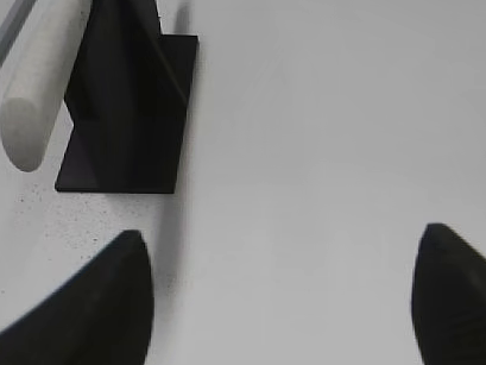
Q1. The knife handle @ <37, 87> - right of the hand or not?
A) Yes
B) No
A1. B)

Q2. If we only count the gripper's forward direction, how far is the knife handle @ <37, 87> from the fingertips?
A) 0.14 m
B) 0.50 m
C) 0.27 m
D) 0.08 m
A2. A)

